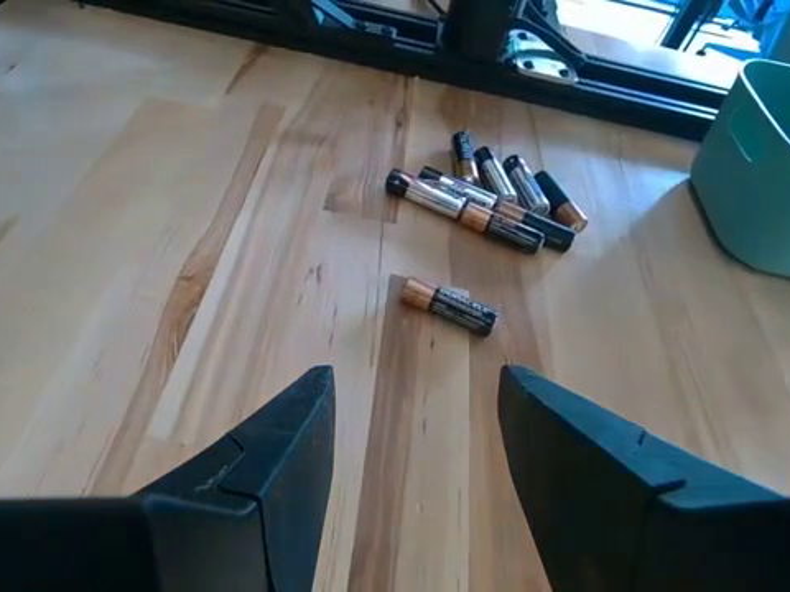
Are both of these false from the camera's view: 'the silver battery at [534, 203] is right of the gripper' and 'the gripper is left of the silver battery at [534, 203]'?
no
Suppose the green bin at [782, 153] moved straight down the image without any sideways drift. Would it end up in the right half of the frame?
yes
